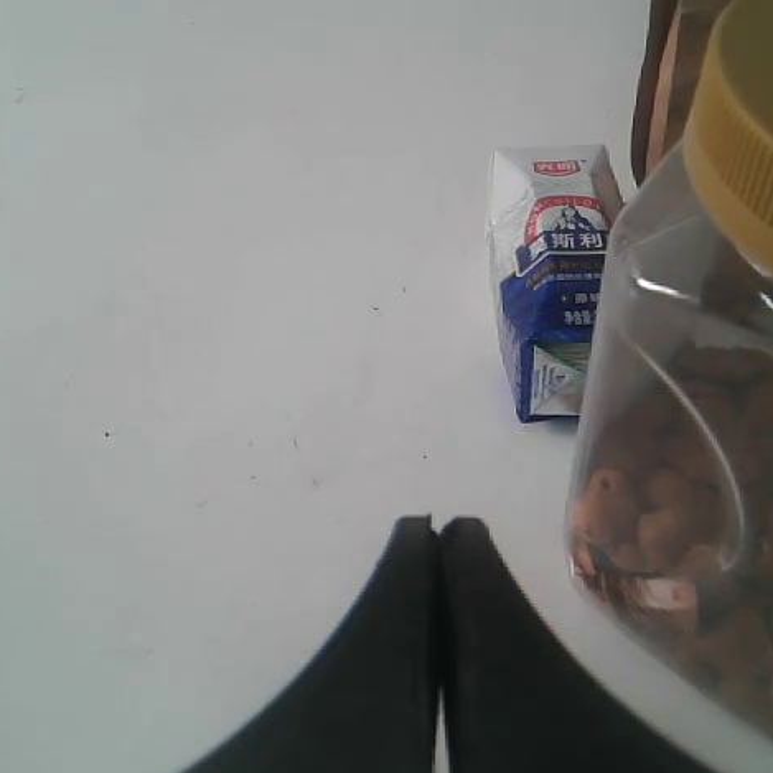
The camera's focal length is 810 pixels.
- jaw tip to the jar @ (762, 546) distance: 72 millimeters
